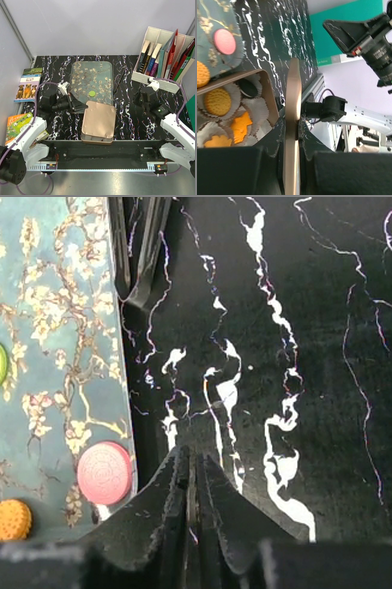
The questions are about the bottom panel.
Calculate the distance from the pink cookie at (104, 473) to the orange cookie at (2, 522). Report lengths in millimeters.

around 94 mm

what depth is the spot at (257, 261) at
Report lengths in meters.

around 0.315 m

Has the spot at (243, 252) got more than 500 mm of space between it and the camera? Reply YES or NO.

NO

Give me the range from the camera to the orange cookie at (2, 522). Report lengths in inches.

around 14.0 in

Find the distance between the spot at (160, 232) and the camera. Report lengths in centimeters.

around 35.0 cm

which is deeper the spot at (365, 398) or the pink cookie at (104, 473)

the pink cookie at (104, 473)

